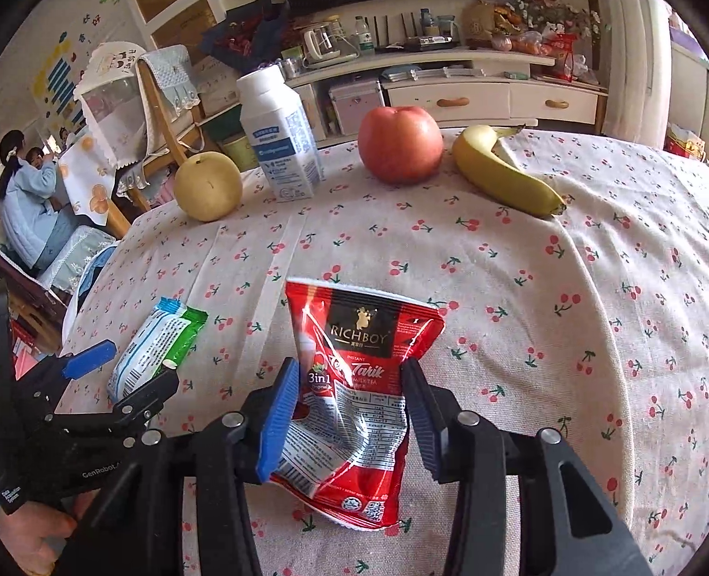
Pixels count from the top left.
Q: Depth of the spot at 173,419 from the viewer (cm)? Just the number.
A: 15.5
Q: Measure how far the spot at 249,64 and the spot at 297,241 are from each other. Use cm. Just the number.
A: 128.8
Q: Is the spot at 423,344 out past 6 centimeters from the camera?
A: yes
